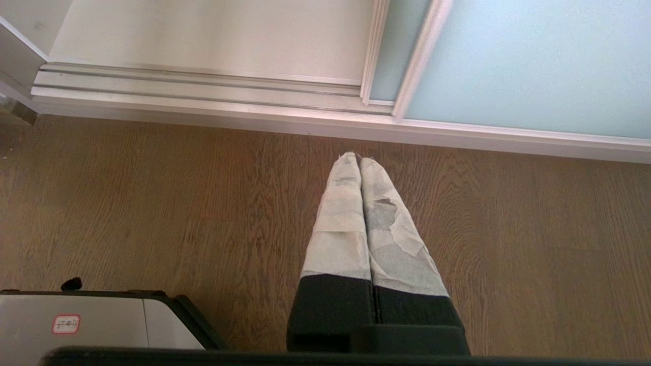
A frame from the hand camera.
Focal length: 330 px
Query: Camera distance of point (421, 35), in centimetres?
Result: Approximately 52.5 centimetres
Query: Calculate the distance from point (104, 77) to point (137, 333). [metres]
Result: Approximately 0.623 metres
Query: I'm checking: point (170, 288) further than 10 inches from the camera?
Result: Yes
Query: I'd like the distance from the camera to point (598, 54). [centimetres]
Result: Approximately 52.1 centimetres
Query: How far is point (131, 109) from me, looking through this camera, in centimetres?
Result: Approximately 77.2 centimetres
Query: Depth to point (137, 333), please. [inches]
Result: Approximately 17.3 inches
